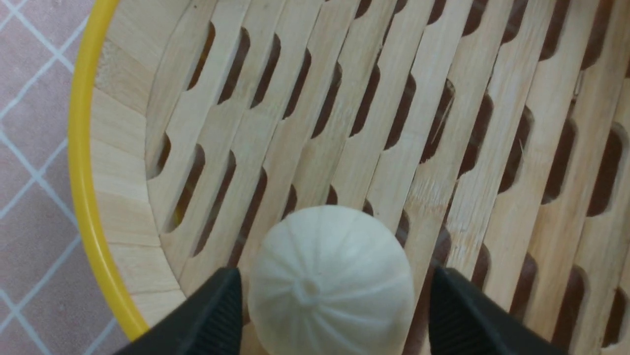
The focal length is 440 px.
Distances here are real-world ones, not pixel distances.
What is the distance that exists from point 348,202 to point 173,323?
0.095 metres

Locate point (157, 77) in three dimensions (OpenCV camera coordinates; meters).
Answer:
(-0.062, -0.041, 0.173)

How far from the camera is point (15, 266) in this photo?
0.699 feet

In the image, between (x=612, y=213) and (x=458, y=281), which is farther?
(x=612, y=213)

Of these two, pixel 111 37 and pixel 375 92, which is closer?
pixel 111 37

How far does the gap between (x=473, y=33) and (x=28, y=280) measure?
0.226m

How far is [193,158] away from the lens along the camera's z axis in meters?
0.179

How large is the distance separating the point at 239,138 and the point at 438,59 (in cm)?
8.5

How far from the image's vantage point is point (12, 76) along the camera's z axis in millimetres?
234

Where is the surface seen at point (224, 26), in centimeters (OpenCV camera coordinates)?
(-3.9, -6.5, 18.6)

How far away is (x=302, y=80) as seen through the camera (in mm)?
181

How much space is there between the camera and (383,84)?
0.177 metres

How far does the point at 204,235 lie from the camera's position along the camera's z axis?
0.573ft

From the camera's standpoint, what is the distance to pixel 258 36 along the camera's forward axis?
18.6 cm

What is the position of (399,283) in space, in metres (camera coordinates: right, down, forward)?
(0.023, 0.029, 0.128)

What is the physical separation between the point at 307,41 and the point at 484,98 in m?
0.074

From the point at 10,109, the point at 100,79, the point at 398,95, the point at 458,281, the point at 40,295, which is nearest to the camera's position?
the point at 458,281

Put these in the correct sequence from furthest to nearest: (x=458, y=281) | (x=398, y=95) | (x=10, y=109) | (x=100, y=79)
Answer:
(x=10, y=109) > (x=398, y=95) > (x=100, y=79) > (x=458, y=281)

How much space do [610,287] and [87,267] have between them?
0.213 meters

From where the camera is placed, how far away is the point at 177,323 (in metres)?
0.085

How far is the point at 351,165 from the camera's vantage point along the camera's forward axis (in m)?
0.172

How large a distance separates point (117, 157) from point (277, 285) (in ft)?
0.245

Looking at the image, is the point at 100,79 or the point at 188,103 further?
the point at 188,103
